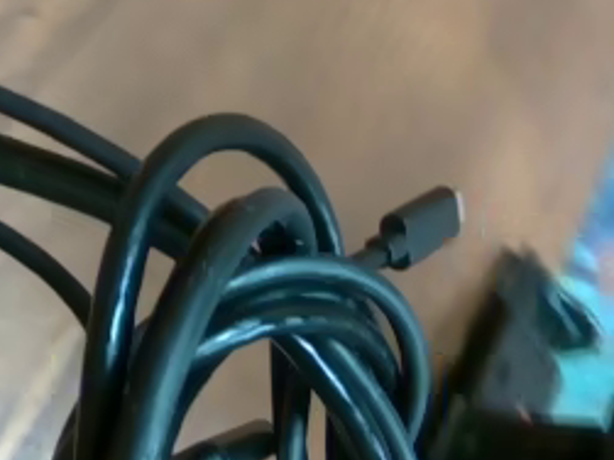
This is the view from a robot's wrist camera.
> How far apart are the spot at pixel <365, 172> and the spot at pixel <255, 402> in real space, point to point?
roughly 15.0 centimetres
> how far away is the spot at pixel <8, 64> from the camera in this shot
roughly 30.6 centimetres
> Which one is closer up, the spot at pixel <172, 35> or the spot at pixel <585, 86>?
the spot at pixel <172, 35>
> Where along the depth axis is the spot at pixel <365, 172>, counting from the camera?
roughly 46.4 centimetres
